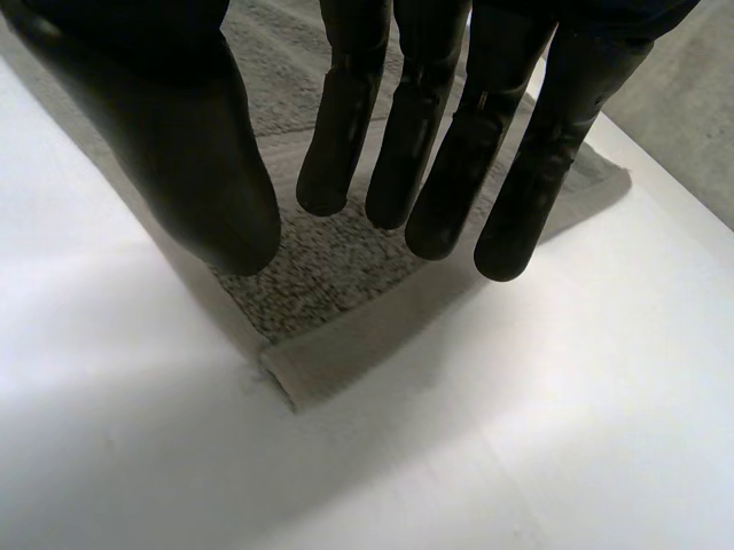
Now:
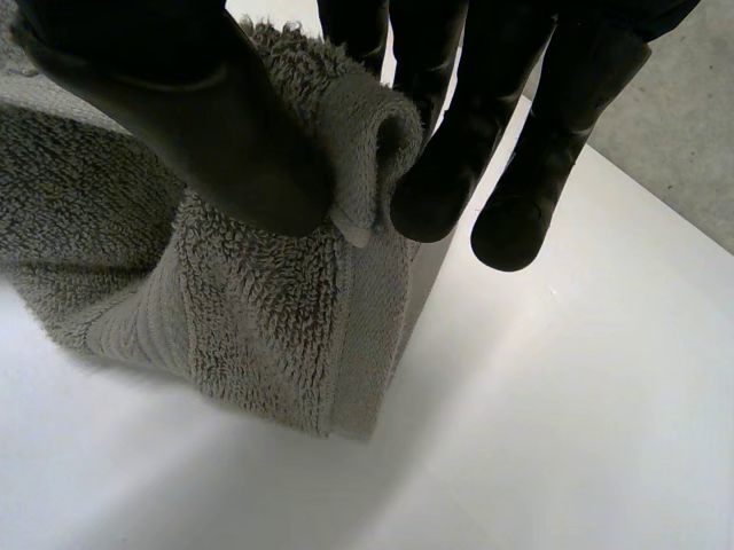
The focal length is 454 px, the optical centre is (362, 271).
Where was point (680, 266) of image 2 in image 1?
out of view
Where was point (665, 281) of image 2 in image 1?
out of view
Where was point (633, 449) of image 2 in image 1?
out of view
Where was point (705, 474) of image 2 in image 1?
out of view
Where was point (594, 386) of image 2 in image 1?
out of view
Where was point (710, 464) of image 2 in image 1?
out of view
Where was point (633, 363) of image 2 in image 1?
out of view
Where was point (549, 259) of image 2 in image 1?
out of view
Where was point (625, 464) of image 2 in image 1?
out of view
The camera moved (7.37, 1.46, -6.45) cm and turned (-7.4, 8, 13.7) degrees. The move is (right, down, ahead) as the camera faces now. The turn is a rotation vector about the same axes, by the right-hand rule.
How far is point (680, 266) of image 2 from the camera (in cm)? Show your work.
Match in image 1: out of view, so can't triangulate
Estimated depth ≈ 44.9 cm
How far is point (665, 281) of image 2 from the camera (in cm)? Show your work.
Match in image 1: out of view, so can't triangulate
Estimated depth ≈ 41.4 cm
